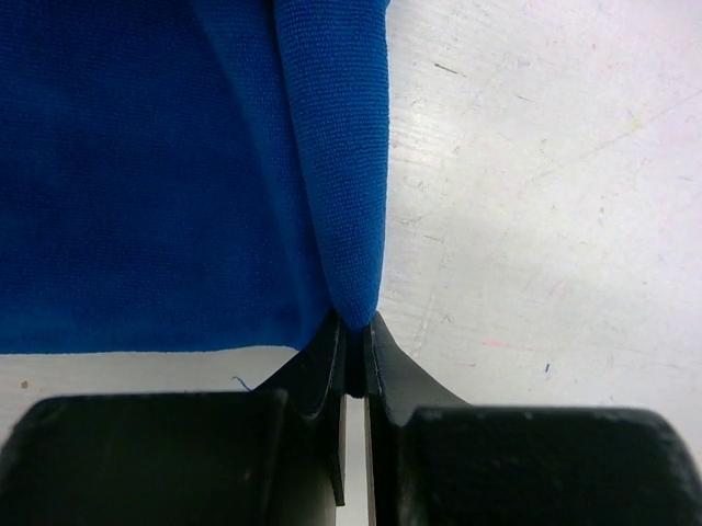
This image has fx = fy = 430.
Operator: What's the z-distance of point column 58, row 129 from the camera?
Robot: Seen from the camera, point column 58, row 129 lies at a depth of 5.0 in.
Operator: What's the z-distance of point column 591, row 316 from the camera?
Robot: Seen from the camera, point column 591, row 316 lies at a depth of 8.1 in.
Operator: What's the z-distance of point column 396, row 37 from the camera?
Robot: Seen from the camera, point column 396, row 37 lies at a depth of 6.0 in.
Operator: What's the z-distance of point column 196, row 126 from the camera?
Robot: Seen from the camera, point column 196, row 126 lies at a depth of 5.3 in.
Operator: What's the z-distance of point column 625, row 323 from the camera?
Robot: Seen from the camera, point column 625, row 323 lies at a depth of 8.4 in.
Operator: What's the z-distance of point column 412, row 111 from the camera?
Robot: Seen from the camera, point column 412, row 111 lies at a depth of 6.3 in.
